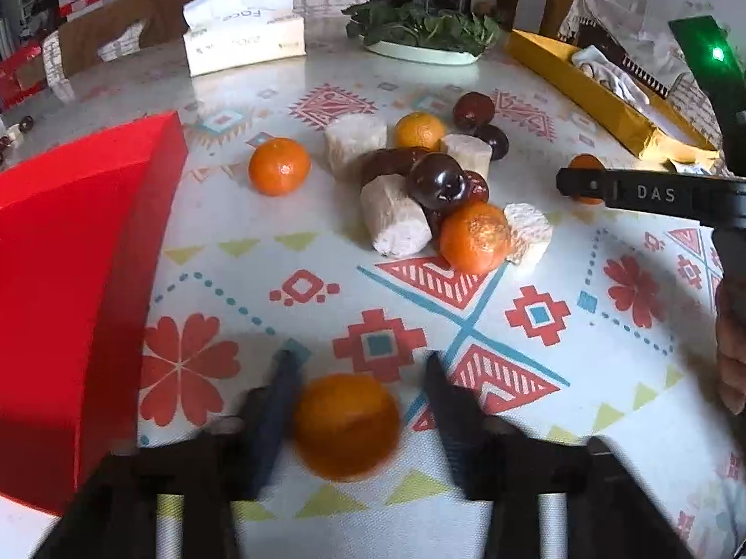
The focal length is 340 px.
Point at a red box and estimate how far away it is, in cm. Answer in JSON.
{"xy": [72, 293], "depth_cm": 13.8}
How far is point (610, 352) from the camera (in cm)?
13.5
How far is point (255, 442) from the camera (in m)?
0.074
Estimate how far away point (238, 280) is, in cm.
15.3
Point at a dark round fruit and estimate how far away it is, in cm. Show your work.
Pixel: (436, 182)
Edge pixels: (417, 162), (458, 203)
Apparent size = √((458 - 417)² + (203 - 162)²) = 58 px
Actual size ≈ 2.4 cm
Distance from the camera = focal length · actual size / apparent size = 340 · 2.4 / 58 = 14.1 cm
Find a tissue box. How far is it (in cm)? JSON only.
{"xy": [212, 48], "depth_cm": 29.6}
